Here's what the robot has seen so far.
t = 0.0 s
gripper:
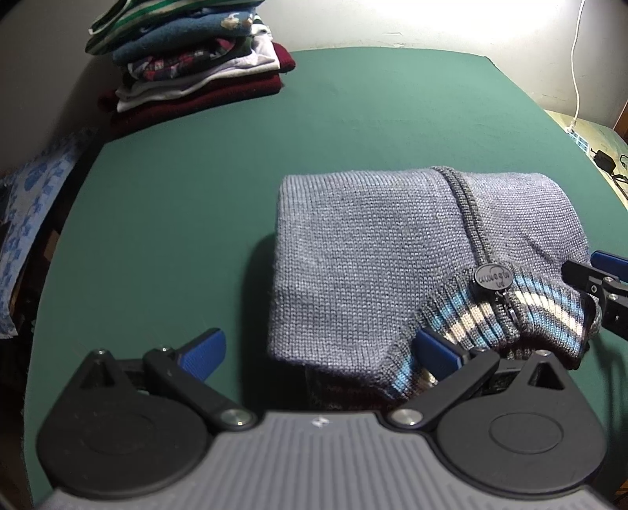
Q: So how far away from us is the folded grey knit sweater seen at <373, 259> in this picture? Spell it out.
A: sixteen centimetres
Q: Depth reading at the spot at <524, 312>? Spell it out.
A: fourteen centimetres
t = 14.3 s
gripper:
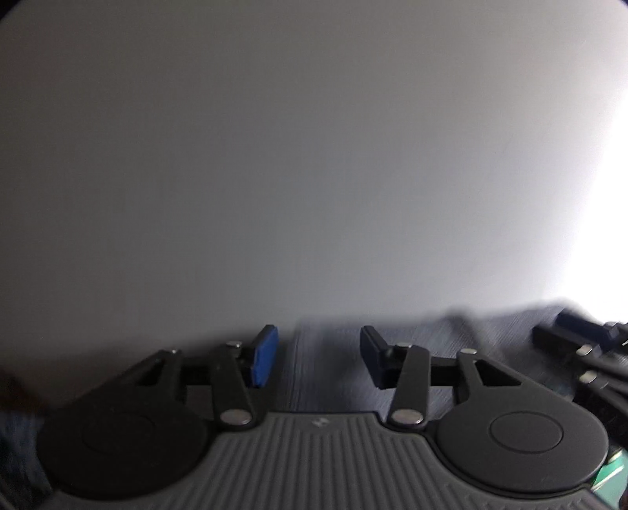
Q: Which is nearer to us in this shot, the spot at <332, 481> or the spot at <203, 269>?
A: the spot at <332, 481>
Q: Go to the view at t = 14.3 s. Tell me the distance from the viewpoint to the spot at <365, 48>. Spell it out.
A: sixteen centimetres
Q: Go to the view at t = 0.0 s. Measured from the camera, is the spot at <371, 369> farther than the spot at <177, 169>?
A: no
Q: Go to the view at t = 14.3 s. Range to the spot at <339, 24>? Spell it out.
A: fifteen centimetres
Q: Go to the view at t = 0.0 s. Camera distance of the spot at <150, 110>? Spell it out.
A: thirty-three centimetres
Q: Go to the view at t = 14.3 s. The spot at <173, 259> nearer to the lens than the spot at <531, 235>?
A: yes
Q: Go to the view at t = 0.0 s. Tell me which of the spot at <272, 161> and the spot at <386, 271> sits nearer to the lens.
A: the spot at <386, 271>
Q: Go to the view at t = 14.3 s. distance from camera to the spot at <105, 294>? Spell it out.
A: twenty centimetres
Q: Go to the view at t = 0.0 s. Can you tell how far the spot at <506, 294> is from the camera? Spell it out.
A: fifteen centimetres
